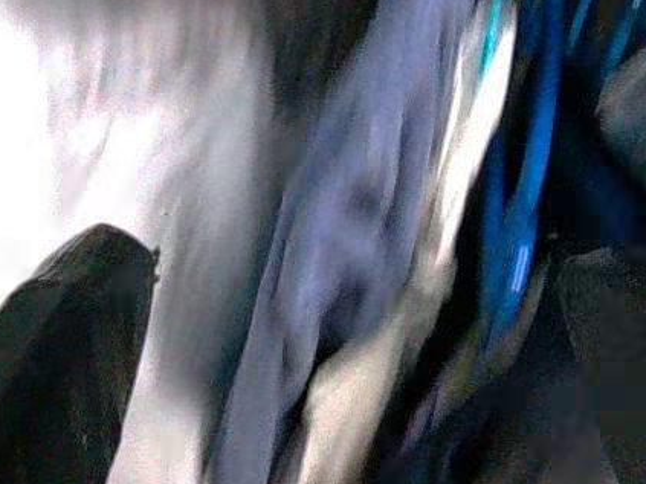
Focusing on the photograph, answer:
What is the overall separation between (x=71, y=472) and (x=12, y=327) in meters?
0.018

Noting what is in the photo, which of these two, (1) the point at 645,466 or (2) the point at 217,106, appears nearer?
(1) the point at 645,466

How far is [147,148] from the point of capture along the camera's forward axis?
229mm

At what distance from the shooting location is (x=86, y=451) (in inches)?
2.91

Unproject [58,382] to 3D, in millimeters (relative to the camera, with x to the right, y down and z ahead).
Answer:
(-28, 15, 65)

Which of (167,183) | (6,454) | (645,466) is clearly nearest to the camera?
(6,454)

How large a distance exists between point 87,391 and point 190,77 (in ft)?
0.639

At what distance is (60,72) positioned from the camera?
18.7 centimetres

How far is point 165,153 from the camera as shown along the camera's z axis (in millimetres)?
240

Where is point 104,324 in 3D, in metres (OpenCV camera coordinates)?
(-0.028, 0.010, 0.078)

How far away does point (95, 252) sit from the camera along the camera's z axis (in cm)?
8.5

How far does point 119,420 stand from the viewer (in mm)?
88

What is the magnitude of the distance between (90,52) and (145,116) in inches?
1.33

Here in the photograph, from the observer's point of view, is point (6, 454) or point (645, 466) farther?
point (645, 466)

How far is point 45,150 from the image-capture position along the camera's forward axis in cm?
18.3

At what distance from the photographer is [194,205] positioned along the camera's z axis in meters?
0.264

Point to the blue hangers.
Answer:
(538, 177)
